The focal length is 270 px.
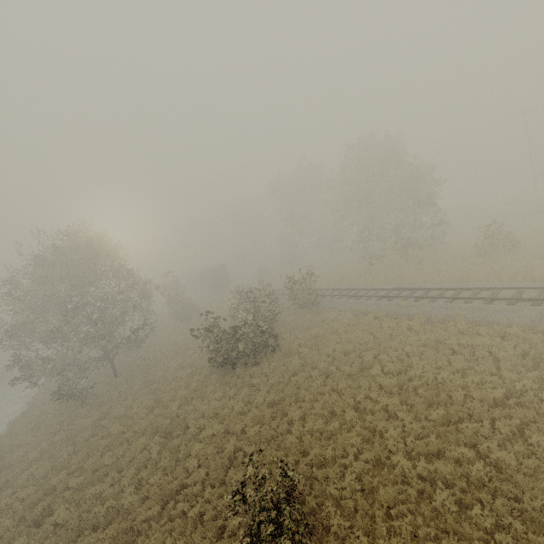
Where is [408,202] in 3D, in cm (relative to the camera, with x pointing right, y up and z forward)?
(1301, 661, 2594)

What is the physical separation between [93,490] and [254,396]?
8.42 meters

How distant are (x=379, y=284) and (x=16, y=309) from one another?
29.6 m

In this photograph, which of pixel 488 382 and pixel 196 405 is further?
pixel 196 405

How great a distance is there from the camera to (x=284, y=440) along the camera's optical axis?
12.1 metres

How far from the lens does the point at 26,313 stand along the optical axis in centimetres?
1895

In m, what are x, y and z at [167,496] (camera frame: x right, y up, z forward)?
(-4.19, -8.98, 10.86)

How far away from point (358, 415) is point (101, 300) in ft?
77.2

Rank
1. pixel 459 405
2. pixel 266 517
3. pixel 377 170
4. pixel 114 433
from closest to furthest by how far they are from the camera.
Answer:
pixel 266 517 < pixel 459 405 < pixel 114 433 < pixel 377 170

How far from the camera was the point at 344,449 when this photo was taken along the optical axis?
416 inches

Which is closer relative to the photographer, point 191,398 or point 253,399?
point 253,399

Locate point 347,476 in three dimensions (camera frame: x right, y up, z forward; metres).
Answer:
(2.47, -6.71, 8.93)

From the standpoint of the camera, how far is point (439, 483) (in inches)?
320

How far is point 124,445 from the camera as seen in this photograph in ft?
49.4

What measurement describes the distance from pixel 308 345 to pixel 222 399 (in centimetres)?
676

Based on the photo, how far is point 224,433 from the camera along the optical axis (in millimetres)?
13867

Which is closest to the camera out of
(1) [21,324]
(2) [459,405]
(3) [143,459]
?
(2) [459,405]

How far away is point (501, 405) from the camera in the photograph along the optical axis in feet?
33.4

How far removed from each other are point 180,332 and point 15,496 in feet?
67.3

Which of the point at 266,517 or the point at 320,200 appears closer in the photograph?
the point at 266,517
